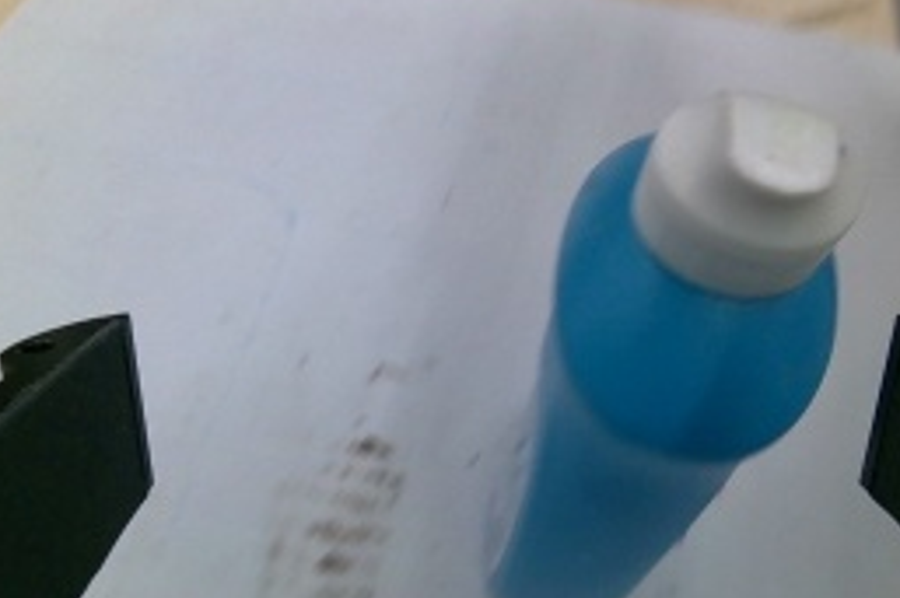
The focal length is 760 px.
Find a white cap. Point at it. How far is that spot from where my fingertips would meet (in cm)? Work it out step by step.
Where the fingertips would meet: pixel (502, 375), depth ≈ 11.4 cm
White cap: pixel (744, 197), depth ≈ 11.7 cm
Ahead = object depth - fingertip depth = 11.7 - 11.4 = 0.3 cm
Right of the fingertips ≈ 3.8 cm
Down from the fingertips ≈ -2.7 cm
Total distance = sqrt(ahead^2 + right^2 + down^2) = sqrt(0.3^2 + 3.8^2 + (-2.7)^2) = 4.7 cm
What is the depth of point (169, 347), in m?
0.314
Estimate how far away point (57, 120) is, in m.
0.381
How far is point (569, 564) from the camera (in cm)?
20.0
